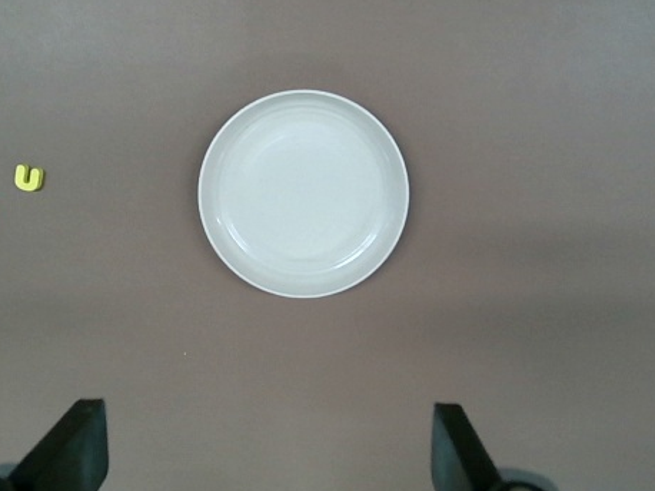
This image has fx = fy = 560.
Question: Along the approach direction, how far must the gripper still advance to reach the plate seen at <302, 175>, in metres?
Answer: 0.382 m

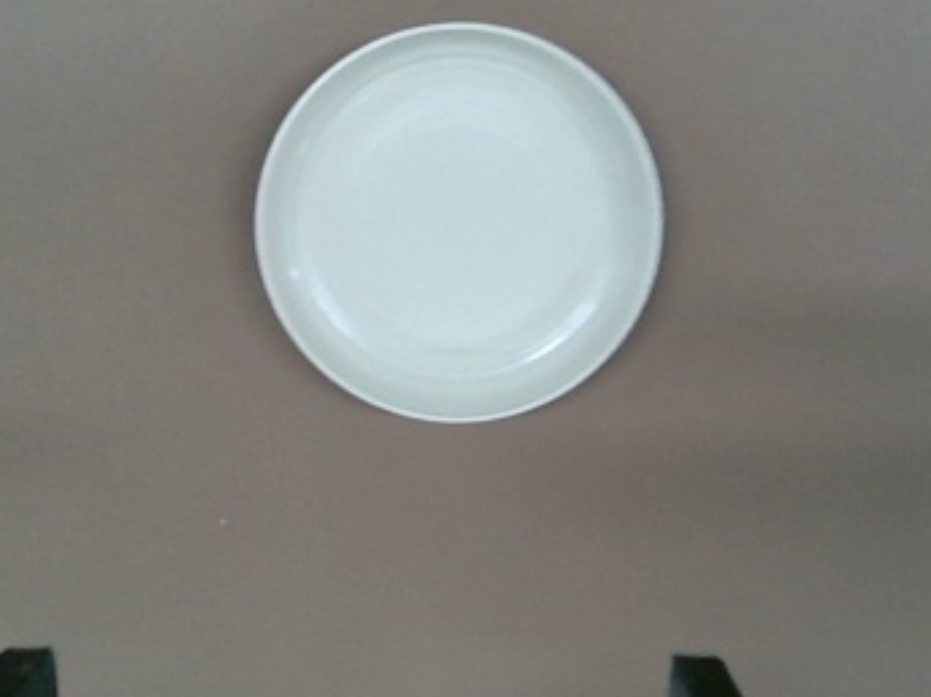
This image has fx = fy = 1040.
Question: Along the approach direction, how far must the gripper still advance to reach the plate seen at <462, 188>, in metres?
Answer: 0.372 m

